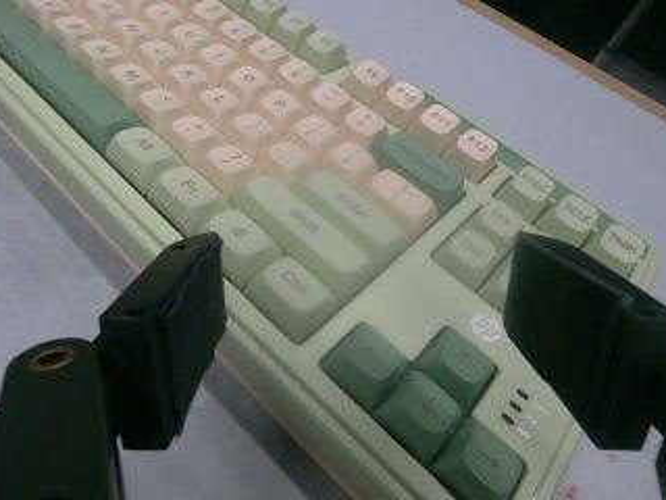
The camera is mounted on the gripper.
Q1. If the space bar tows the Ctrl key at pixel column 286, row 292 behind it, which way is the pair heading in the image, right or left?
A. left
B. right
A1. A.

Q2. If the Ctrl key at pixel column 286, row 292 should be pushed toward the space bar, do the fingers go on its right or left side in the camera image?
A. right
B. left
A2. A.

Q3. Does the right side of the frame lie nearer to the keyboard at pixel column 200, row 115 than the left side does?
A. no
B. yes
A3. A.

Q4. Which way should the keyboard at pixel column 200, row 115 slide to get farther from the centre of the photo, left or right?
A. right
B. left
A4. B.

